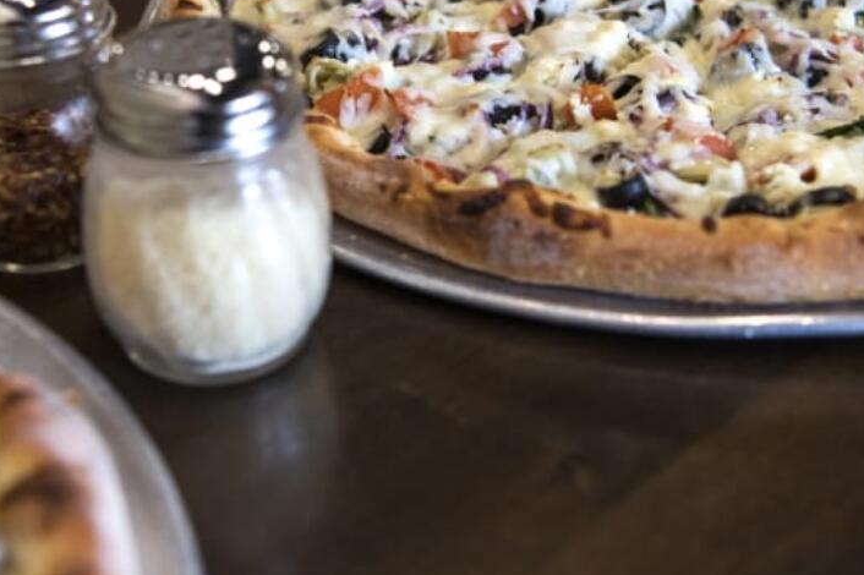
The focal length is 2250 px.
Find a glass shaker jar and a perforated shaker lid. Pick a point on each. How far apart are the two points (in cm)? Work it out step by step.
Glass shaker jar: pixel (204, 202), depth ≈ 68.9 cm
Perforated shaker lid: pixel (197, 89), depth ≈ 67.8 cm
Gap across the image ≈ 3.4 cm
Depth gap = 68.9 - 67.8 = 1.1 cm
Straight-line distance = √(gap across the image² + depth gap²) = √(3.4² + 1.1²) = 3.6 cm
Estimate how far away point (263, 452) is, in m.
0.705
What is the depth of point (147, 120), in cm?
67.8
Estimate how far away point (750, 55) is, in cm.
88.5
